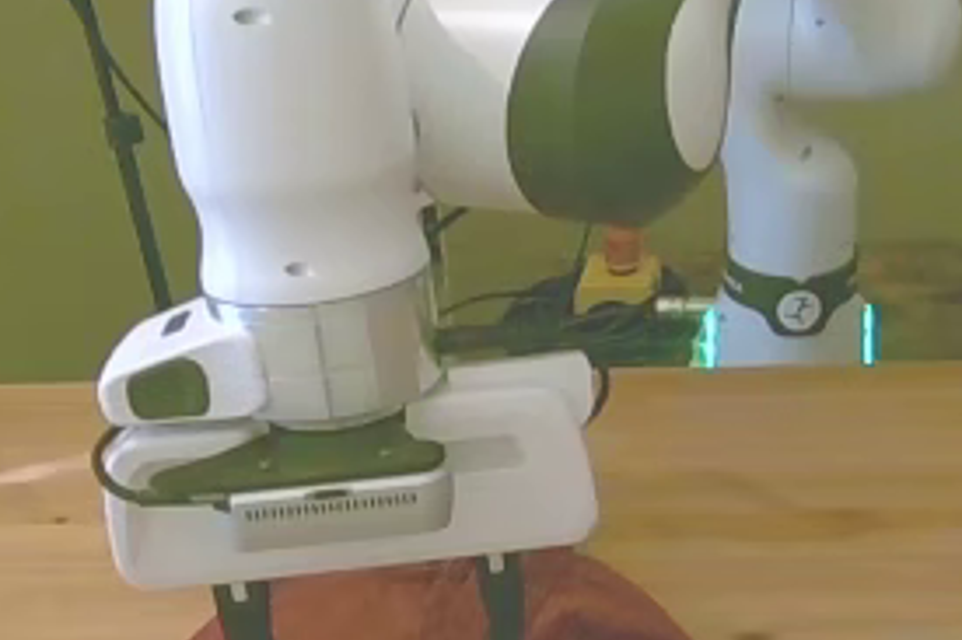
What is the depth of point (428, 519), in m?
0.566
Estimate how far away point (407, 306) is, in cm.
51.6
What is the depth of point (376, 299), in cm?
50.4
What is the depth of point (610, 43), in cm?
48.7
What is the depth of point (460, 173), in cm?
53.6
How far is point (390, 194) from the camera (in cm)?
50.0
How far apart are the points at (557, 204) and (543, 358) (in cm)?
6.4
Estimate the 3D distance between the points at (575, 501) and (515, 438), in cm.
3.7
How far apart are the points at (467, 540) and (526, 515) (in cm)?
2.7
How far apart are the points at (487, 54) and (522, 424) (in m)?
0.143
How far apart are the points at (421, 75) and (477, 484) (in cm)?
16.2
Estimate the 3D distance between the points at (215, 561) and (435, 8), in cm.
23.8
